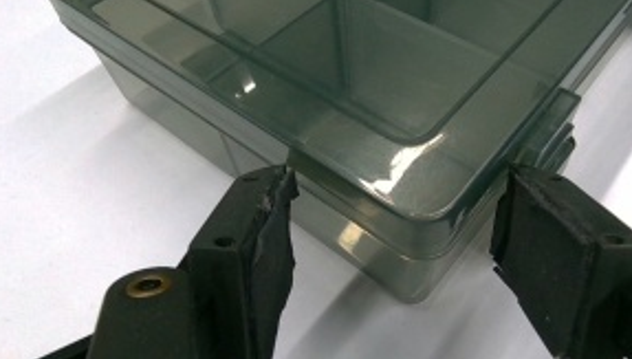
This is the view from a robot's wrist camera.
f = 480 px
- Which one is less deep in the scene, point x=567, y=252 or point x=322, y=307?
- Point x=567, y=252
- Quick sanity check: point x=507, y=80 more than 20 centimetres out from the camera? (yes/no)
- No
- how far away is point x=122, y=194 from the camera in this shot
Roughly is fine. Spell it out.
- Fifteen centimetres
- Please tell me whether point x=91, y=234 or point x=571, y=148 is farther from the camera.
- Point x=91, y=234
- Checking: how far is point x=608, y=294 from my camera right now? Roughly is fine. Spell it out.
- Seven centimetres
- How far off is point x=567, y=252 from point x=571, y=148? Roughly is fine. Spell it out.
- Four centimetres
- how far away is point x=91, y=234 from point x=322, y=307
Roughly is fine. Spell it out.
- Seven centimetres
